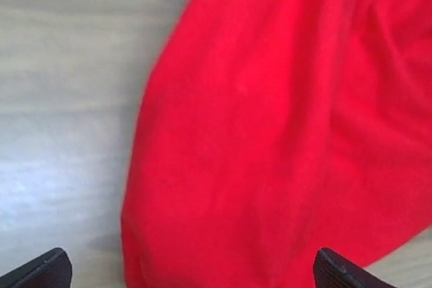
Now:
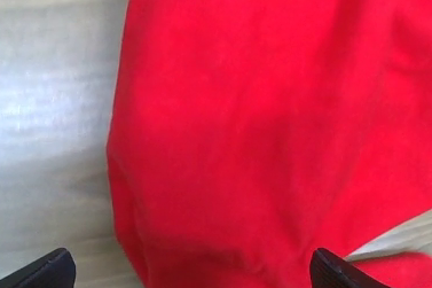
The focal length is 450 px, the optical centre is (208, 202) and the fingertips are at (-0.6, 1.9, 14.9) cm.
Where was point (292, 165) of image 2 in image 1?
[261, 226]
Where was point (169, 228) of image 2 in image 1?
[167, 274]
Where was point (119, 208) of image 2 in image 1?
[129, 259]
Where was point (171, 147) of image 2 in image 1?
[169, 212]
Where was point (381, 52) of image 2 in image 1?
[324, 140]
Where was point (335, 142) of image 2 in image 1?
[293, 208]
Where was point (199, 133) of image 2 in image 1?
[190, 202]
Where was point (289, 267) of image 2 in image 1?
out of view
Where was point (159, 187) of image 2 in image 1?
[160, 242]
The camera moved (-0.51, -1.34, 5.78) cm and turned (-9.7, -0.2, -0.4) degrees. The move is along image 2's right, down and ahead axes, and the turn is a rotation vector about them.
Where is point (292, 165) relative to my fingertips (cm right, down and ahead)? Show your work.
Match in image 1: (261, 226)
Lens distortion: small
Without the rotation = (261, 226) rotated by (9.7, 0.2, 0.4) degrees = (263, 150)
Disparity in x = 263 − 292 = -29 px
Pixels from centre = 263 − 208 = 55 px
Depth = (focal length × move right − pixels from centre × move ahead) ÷ disparity = (450 × (-0.51) − 55 × 5.78) ÷ (-29) = (-229.5 − 317.9) ÷ (-29) = -547.4 ÷ (-29) = 18.9 cm
Right of the camera = (x − centre x) × depth ÷ focal length = (292 − 208) × 18.9 ÷ 450 = 3.5 cm
Down from the camera = (y − centre y) × depth ÷ focal length = (165 − 202) × 18.9 ÷ 450 = -1.6 cm
Offset = (right, down, depth) − fingertips = (3.5, -1.6, 18.9) − (-0.6, 1.9, 14.9) = (4.1, -3.5, 4.0) cm
Between the fingers? no
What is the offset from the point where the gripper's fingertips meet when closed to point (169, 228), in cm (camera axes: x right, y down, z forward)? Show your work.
Match in image 1: (167, 274)
Lens distortion: small
Without the rotation = (167, 274) rotated by (9.7, 0.2, 0.4) degrees = (169, 197)
Disparity in y = 197 − 228 = -31 px
Pixels from centre = 197 − 202 = -5 px
Depth = (focal length × move down − pixels from centre × move ahead) ÷ disparity = (450 × (-1.34) − (-5) × 5.78) ÷ (-31) = (-603 − (-28.9)) ÷ (-31) = -574.1 ÷ (-31) = 18.5 cm
Right of the camera = (x − centre x) × depth ÷ focal length = (169 − 208) × 18.5 ÷ 450 = -1.6 cm
Down from the camera = (y − centre y) × depth ÷ focal length = (228 − 202) × 18.5 ÷ 450 = 1.1 cm
Offset = (right, down, depth) − fingertips = (-1.6, 1.1, 18.5) − (-0.6, 1.9, 14.9) = (-1.0, -0.8, 3.6) cm
Between the fingers? no
